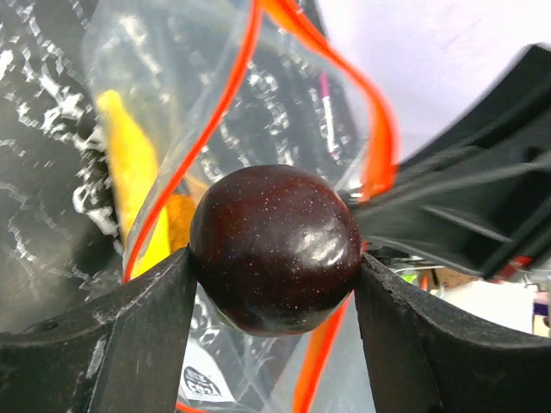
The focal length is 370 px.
In this picture, how far from the camera is point (x=122, y=293)?
3.8 inches
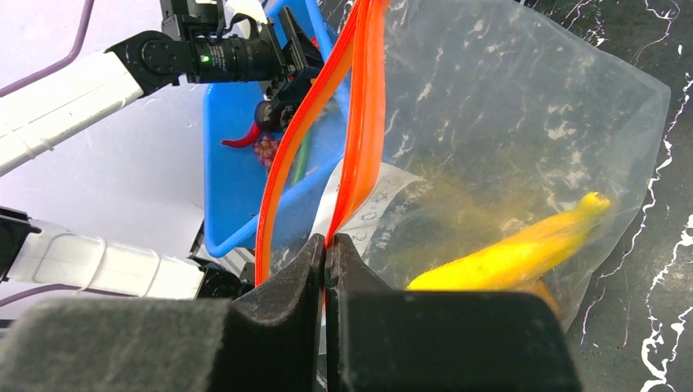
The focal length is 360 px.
In this picture, how far from the camera is point (x=151, y=242)?
29.5 inches
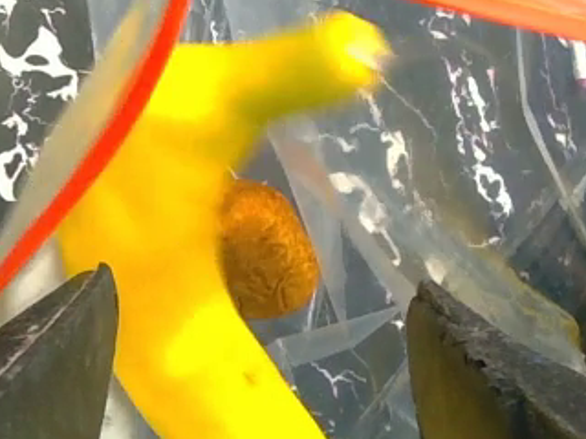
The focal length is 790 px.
In this picture, how far from the camera is point (x=354, y=364)?
16.5 inches
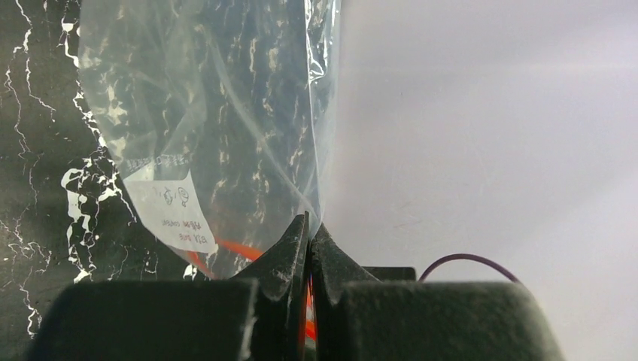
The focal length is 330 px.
In this picture, how far from the camera is point (x=233, y=109)?
10.4 inches
